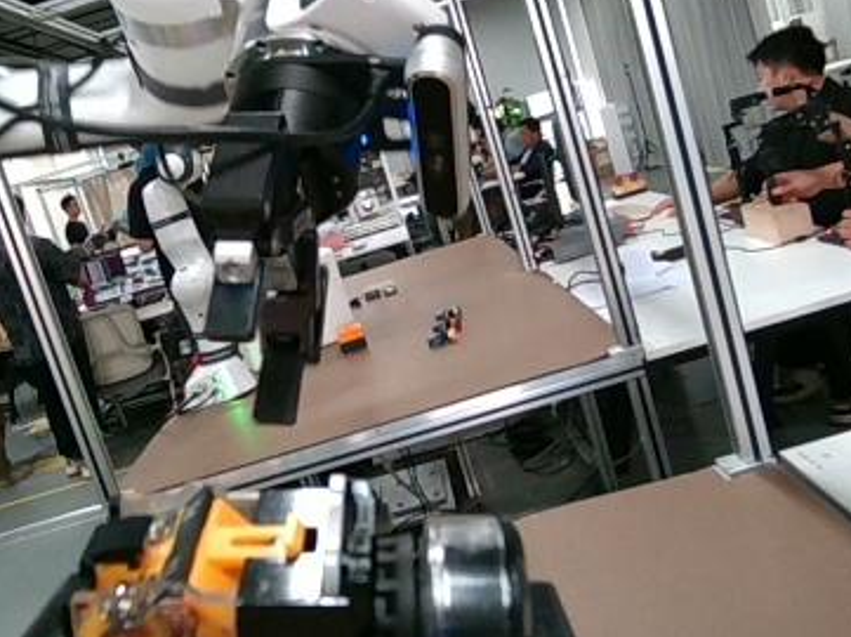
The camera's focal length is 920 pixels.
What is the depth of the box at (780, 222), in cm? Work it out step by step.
Actual span ≈ 19.8 cm
Endpoints: (743, 222), (812, 222)
Span in the image = 812 − 743 = 69 px
Distance = focal length × actual span ÷ span in the image = 920 × 19.8 ÷ 69 = 264.0 cm
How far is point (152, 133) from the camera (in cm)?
51.8
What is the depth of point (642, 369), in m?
1.916
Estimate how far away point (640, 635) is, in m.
0.957
